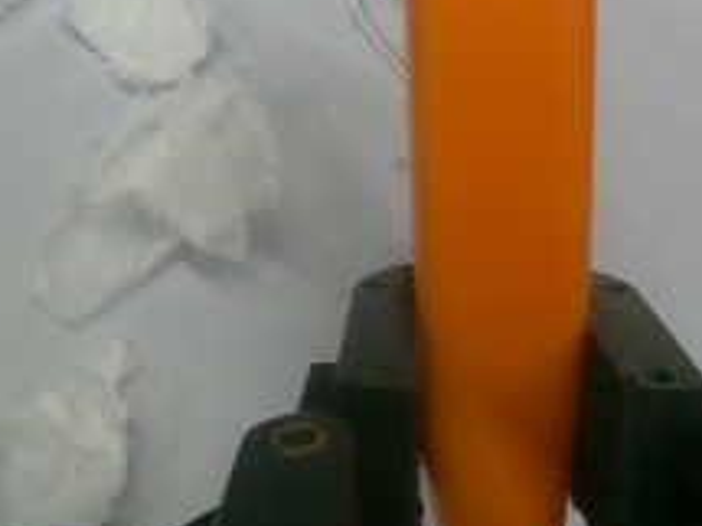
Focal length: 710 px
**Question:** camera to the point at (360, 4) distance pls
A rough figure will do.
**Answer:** 9 in.

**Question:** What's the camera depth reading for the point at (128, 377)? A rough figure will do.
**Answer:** 7 in.

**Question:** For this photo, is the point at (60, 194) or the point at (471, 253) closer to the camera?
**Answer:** The point at (471, 253).

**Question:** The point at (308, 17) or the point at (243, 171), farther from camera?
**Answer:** The point at (308, 17).

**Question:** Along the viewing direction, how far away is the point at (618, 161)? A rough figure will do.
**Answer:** 8 in.

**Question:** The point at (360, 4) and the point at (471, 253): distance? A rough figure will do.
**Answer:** 7 in.

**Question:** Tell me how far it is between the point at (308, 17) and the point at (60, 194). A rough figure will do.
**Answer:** 4 in.

